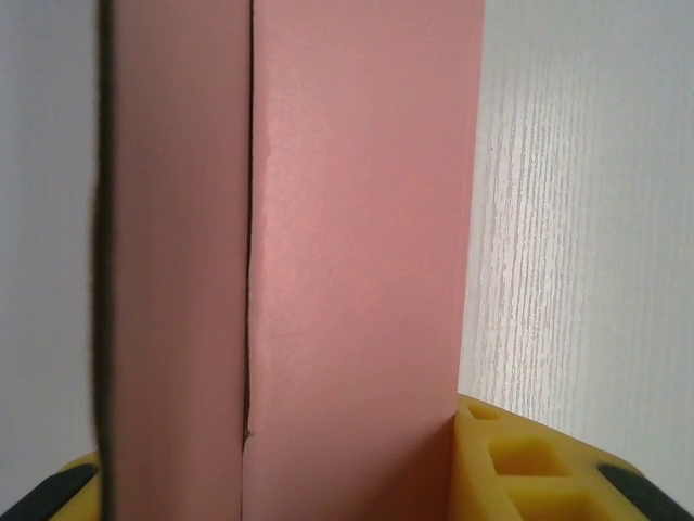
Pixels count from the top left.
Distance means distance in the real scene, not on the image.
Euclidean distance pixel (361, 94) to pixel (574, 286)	15.5 cm.
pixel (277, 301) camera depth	6.3 cm.
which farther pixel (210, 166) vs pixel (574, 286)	Pixel (574, 286).
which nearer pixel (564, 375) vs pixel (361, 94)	Pixel (361, 94).
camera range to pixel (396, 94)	6.5 cm.
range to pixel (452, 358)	7.3 cm.
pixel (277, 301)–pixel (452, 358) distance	3.2 cm.
